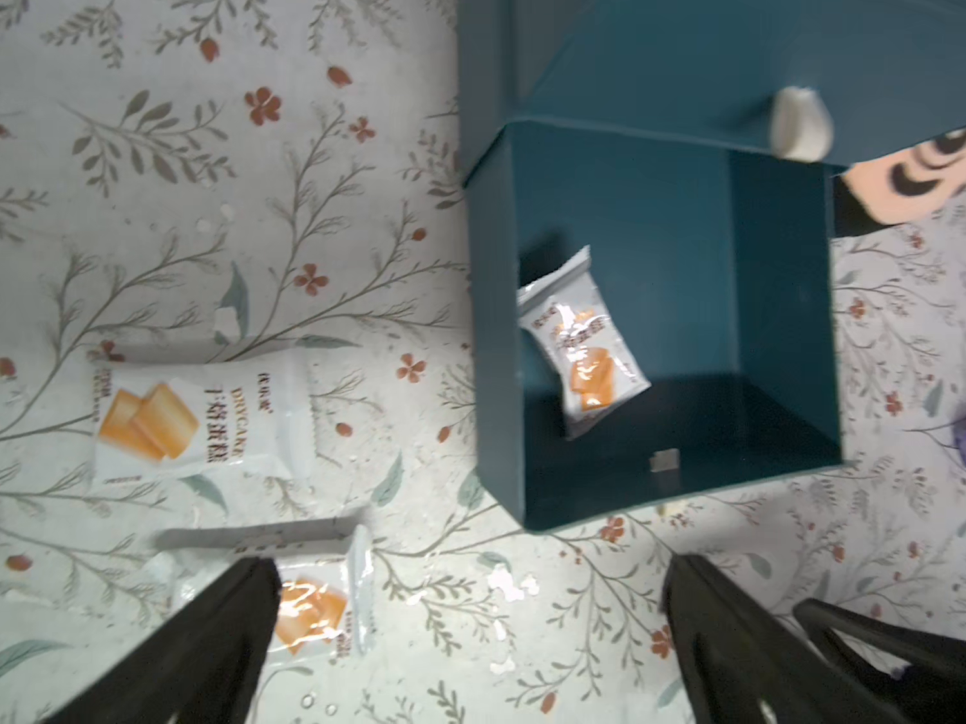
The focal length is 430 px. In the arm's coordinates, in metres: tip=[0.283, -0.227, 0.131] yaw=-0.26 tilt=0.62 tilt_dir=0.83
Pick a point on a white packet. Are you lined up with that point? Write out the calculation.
White packet: pixel (561, 307)
Where the gripper would land if lowered vertically: (403, 461)
Error right in the picture ≈ 0.071 m
Error up in the picture ≈ 0.071 m
Picture right, in the arm's axes = (cos(yaw), sin(yaw)) = (cos(-0.26), sin(-0.26)) = (0.966, -0.257)
Picture up, in the arm's axes = (-sin(yaw), cos(yaw)) = (0.257, 0.966)
Move = error right × picture right + error up × picture up = 0.071 × (0.966, -0.257) + 0.071 × (0.257, 0.966) = (0.087, 0.050) m
Target = tip + move = (0.283, -0.227) + (0.087, 0.050) = (0.370, -0.177) m
Distance to move = √(0.087² + 0.050²) = 0.100 m
Lined up (within 0.02 m)? 0.100 ≥ 0.02, so no
